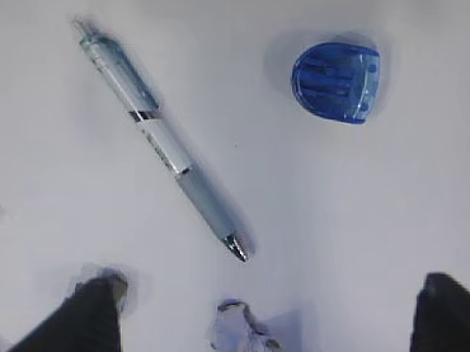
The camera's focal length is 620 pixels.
Input: To check whether a tray fits between them, you run a ruler from the blue pencil sharpener located at column 334, row 78 toward the white pen located at column 100, row 47. Which way in the picture does it point, left or right?
Output: left
Input: If a laser pointer held at the blue pencil sharpener located at column 334, row 78 put its dot on the white pen located at column 100, row 47, in which direction across the image was it shining, left or right?
Output: left
